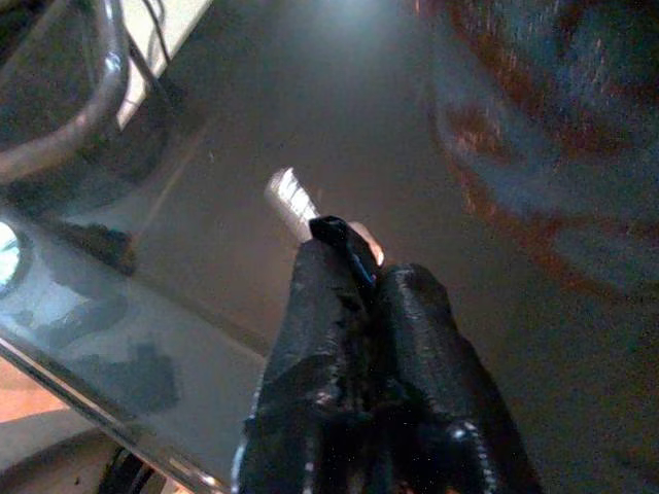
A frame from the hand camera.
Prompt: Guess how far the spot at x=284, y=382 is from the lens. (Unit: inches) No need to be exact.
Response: Estimated at 2 inches.

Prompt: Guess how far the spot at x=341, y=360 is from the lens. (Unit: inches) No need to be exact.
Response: Estimated at 2 inches.

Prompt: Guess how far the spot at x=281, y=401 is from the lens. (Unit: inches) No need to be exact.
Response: Estimated at 2 inches.

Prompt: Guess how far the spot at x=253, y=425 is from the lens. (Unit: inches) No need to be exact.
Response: Estimated at 2 inches.

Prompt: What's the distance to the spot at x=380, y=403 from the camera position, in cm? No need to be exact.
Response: Maybe 6 centimeters.

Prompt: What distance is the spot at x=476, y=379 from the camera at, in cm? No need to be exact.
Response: 6 centimeters or so.

